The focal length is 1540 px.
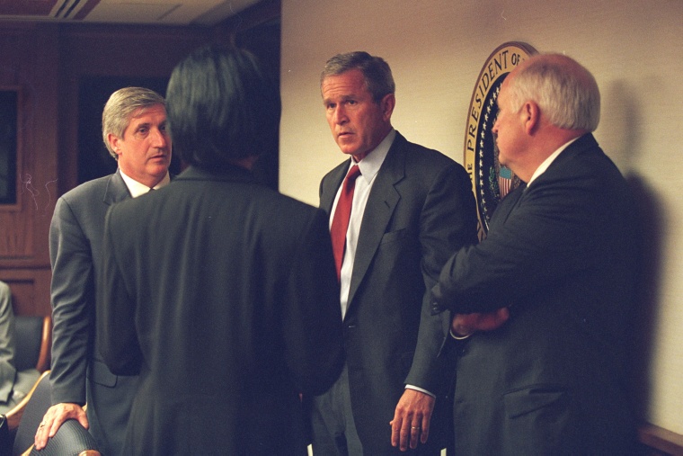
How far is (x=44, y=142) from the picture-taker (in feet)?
41.3

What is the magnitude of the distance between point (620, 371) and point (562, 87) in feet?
2.28

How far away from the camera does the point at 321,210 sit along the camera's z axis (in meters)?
2.65

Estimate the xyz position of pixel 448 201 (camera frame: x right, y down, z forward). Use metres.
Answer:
(0.31, -0.07, 4.38)

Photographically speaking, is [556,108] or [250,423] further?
[556,108]

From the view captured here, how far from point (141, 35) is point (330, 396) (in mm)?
8775

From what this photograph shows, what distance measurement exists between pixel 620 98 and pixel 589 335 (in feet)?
2.81

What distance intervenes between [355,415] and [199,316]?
1.88 meters

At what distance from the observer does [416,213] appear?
14.6ft

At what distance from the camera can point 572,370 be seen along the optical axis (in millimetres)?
3591

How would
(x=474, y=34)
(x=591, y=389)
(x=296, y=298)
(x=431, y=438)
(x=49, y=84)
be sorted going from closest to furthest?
(x=296, y=298), (x=591, y=389), (x=431, y=438), (x=474, y=34), (x=49, y=84)

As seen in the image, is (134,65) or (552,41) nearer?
(552,41)

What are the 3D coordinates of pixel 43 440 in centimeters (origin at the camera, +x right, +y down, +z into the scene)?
(-76, 54, 392)

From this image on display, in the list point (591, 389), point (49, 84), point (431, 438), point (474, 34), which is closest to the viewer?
point (591, 389)

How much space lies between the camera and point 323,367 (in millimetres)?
2731

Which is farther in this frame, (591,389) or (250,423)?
(591,389)

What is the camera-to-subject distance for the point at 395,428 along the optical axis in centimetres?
437

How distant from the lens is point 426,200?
4.42 metres

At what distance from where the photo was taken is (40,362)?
9.74 m

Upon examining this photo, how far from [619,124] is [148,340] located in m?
1.85

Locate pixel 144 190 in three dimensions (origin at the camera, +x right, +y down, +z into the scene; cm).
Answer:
(-58, -11, 451)

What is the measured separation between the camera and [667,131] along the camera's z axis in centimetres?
384

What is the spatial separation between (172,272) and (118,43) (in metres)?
10.6
